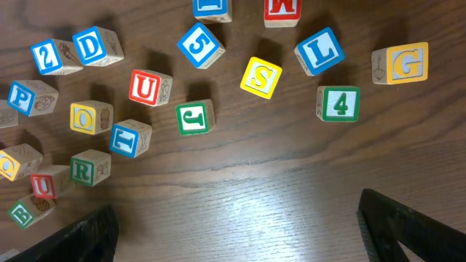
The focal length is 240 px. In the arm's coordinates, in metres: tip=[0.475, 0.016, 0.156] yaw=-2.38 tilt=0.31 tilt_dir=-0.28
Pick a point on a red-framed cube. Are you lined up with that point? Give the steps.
Red-framed cube: at (151, 83)
Spot straight below the gripper: (255, 138)
Error right in the picture ~ -0.099 m
Error up in the picture ~ 0.057 m
Picture right, in the arm's axes = (cos(yaw), sin(yaw)) = (cos(-2.38), sin(-2.38)) = (-0.724, -0.690)
Picture up, in the arm's axes = (-sin(yaw), cos(yaw)) = (0.690, -0.724)
Move = error right * picture right + error up * picture up = -0.099 * (-0.724, -0.690) + 0.057 * (0.690, -0.724) = (0.111, 0.027) m
Goal = tip + move = (0.475, 0.016) + (0.111, 0.027) = (0.586, 0.043) m
Distance to move = sqrt(0.111**2 + 0.027**2) = 0.114 m
Lined up (within 0.02 m)? 0.114 >= 0.02, so no
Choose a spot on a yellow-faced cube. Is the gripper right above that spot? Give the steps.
Yellow-faced cube: at (263, 73)
Spot straight below the gripper: (255, 138)
Error right in the picture ~ 0.008 m
Error up in the picture ~ 0.066 m
Picture right, in the arm's axes = (cos(yaw), sin(yaw)) = (cos(-2.38), sin(-2.38)) = (-0.724, -0.690)
Picture up, in the arm's axes = (-sin(yaw), cos(yaw)) = (0.690, -0.724)
Move = error right * picture right + error up * picture up = 0.008 * (-0.724, -0.690) + 0.066 * (0.690, -0.724) = (0.040, -0.053) m
Goal = tip + move = (0.475, 0.016) + (0.040, -0.053) = (0.515, -0.037) m
Distance to move = sqrt(0.040**2 + (-0.053)**2) = 0.066 m
Lined up (within 0.02 m)? 0.066 >= 0.02, so no
